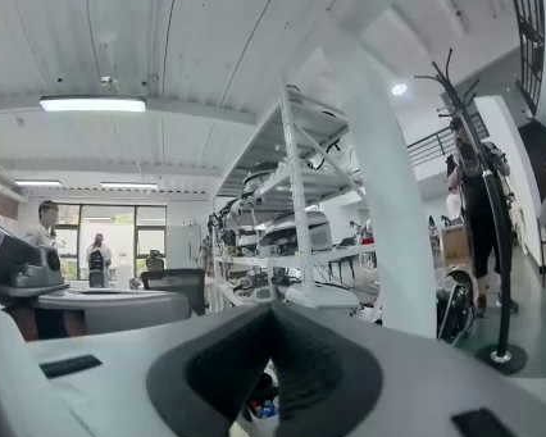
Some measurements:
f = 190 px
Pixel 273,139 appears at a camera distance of 1.26m.
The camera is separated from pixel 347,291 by 0.93m.
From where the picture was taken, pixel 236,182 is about 2.00m away.
